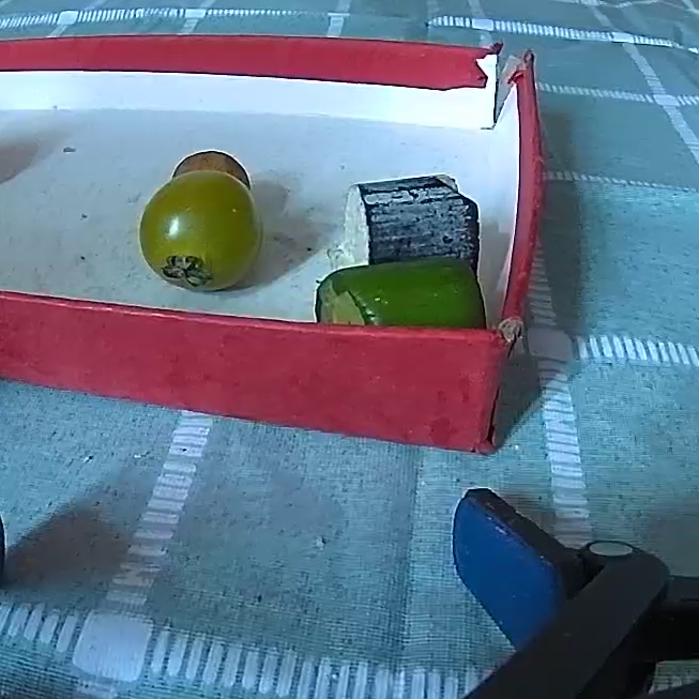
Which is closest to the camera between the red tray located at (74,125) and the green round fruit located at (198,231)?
the green round fruit
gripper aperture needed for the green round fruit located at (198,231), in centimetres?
3.4 centimetres
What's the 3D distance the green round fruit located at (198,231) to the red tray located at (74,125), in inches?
5.8 inches
